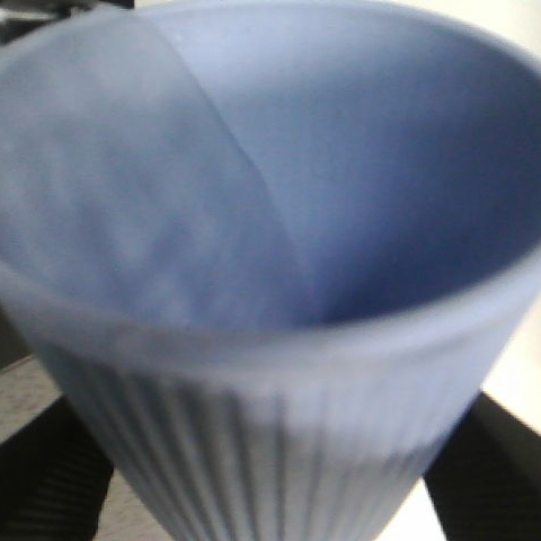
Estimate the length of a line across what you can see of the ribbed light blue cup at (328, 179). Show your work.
True size ≈ 8.7 cm
Endpoints: (62, 390), (501, 43)
Apparent size = sqrt((501 - 62)^2 + (390 - 43)^2) = 560 px
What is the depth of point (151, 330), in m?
0.05
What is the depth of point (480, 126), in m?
0.10
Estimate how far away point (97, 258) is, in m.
0.11
